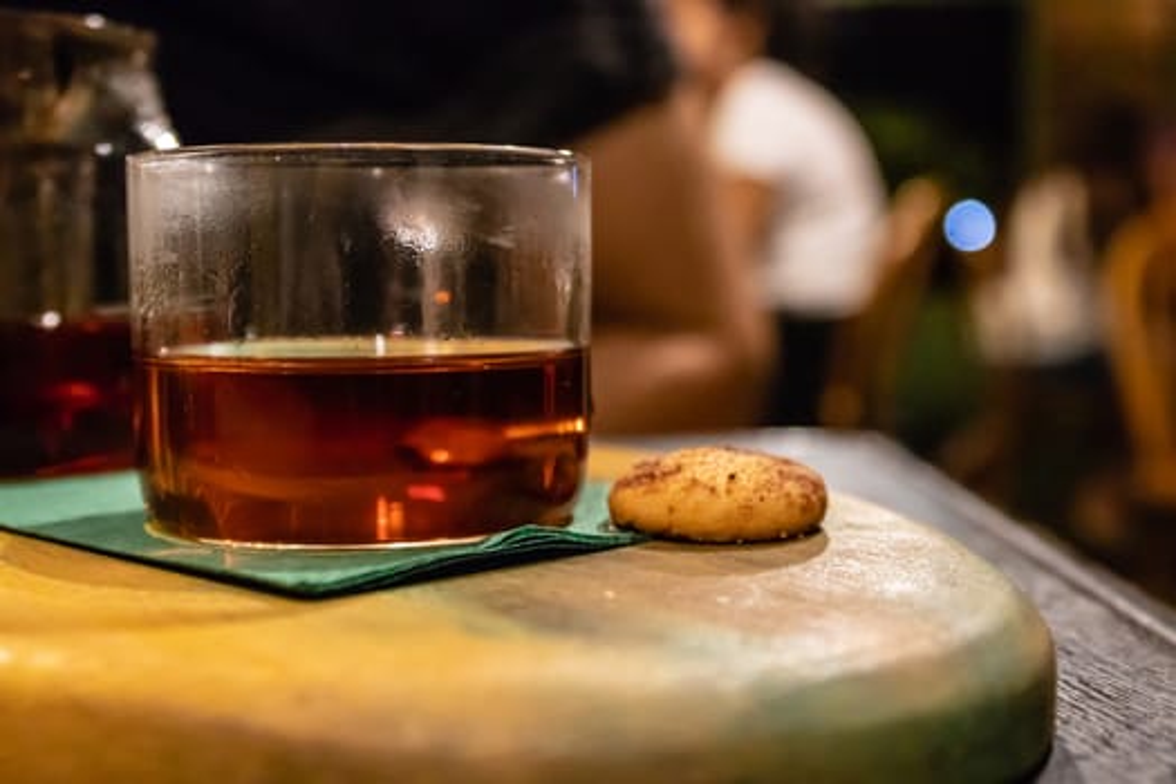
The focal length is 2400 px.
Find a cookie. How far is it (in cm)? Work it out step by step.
Pixel: (720, 496)
Opposite edges: (610, 496), (827, 496)
Size in pixels = 827 - 610 = 217 px
Physical size ~ 3.8 cm
Depth = focal length * physical size / size in pixels = 2400 * 3.8 / 217 = 42.0 cm
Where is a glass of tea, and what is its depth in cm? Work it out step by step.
Pixel: (357, 341)
Opposite edges: (133, 346), (585, 337)
Size in pixels = sqrt((585 - 133)**2 + (346 - 337)**2) = 452 px
Physical size ~ 7.9 cm
Depth = focal length * physical size / size in pixels = 2400 * 7.9 / 452 = 41.9 cm
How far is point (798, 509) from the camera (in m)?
0.420
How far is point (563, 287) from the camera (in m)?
0.443
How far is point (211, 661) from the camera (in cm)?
34.3
